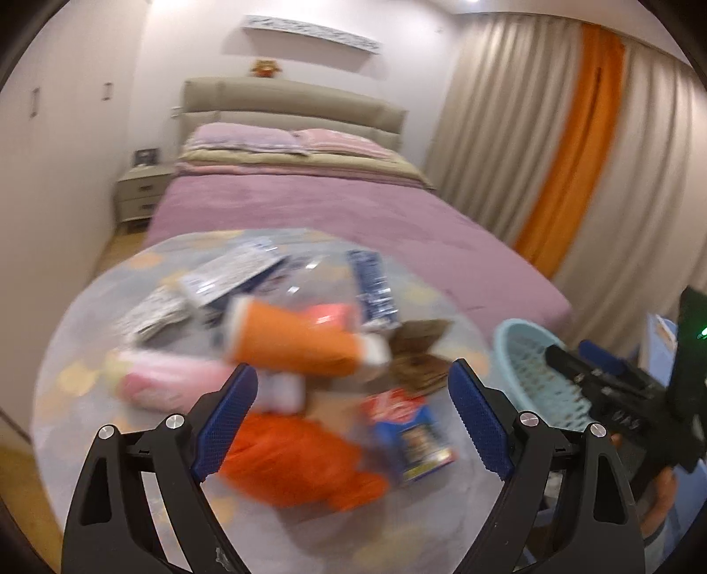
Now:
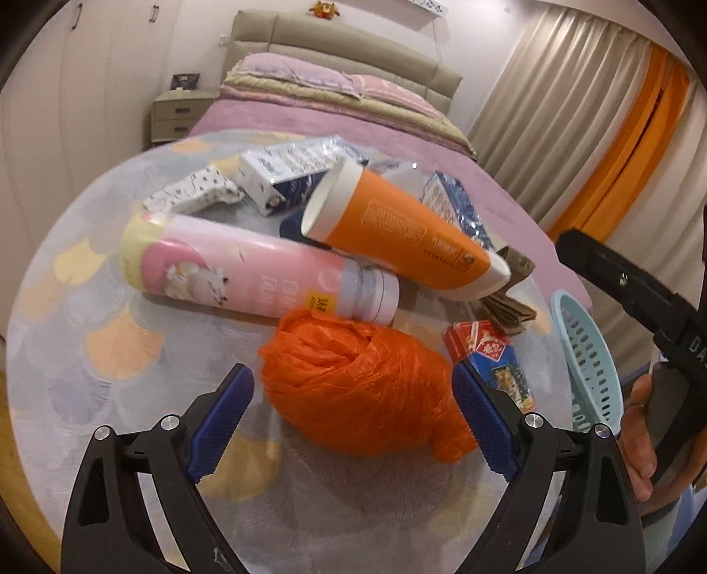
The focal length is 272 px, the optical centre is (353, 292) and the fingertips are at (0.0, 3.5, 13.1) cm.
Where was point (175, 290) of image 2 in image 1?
[148, 404]
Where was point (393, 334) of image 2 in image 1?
[288, 424]
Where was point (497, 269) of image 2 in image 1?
[368, 362]
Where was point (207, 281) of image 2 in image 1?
[167, 397]
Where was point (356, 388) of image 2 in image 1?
[250, 467]
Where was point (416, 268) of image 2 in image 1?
[310, 368]
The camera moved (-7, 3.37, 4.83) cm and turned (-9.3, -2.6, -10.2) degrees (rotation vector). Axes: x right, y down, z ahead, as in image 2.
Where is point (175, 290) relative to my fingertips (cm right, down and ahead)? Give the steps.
Match in image 1: (148, 404)
Lens distortion: too large to triangulate
Estimated depth ≈ 12.2 cm
Right of the camera ≈ -9.5 cm
Down from the camera ≈ -0.1 cm
Offset = (right, down, depth) - fingertips = (-9.5, -0.1, 12.2) - (0.0, 3.5, 13.1) = (-9.5, -3.6, -0.9) cm
Would the fingertips close on that exact spot? no
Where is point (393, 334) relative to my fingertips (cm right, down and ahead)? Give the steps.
Match in image 1: (288, 424)
Lens distortion: too large to triangulate
Estimated depth ≈ 12.5 cm
Right of the camera = (x - centre x) × depth / focal length = (393 - 353) × 12.5 / 272 = 1.8 cm
Down from the camera = (y - centre y) × depth / focal length = (334 - 292) × 12.5 / 272 = 1.9 cm
Offset = (right, down, depth) - fingertips = (1.8, 1.9, 12.5) - (0.0, 3.5, 13.1) = (1.8, -1.6, -0.6) cm
Would the fingertips close on that exact spot? maybe
